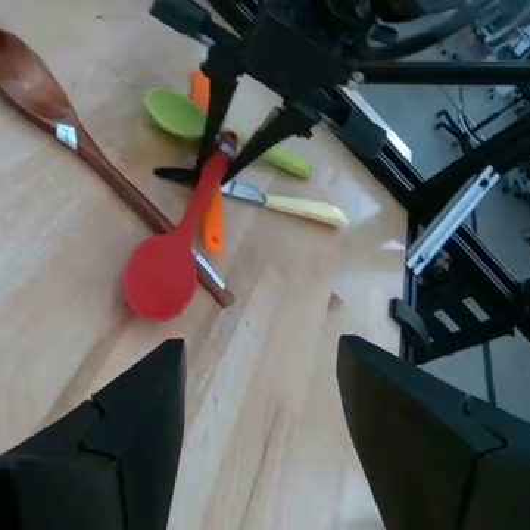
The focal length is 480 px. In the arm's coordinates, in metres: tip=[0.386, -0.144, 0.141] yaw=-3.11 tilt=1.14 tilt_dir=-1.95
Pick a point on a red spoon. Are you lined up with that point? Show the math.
Red spoon: pixel (168, 265)
Where the gripper would land if lowered straight down: (24, 469)
Error right in the image ~ 0.050 m
Error up in the image ~ 0.115 m
Image right, in the arm's axes = (cos(yaw), sin(yaw)) = (cos(-3.11), sin(-3.11)) = (-1.000, -0.032)
Image up, in the arm's axes = (-sin(yaw), cos(yaw)) = (0.032, -1.000)
Move = error right * image right + error up * image up = 0.050 * (-1.000, -0.032) + 0.115 * (0.032, -1.000) = (-0.046, -0.117) m
New position = tip + move = (0.386, -0.144) + (-0.046, -0.117) = (0.340, -0.261) m
Distance to move = sqrt((-0.046)**2 + (-0.117)**2) = 0.126 m
Lined up (within 0.02 m)? 0.126 >= 0.02, so no
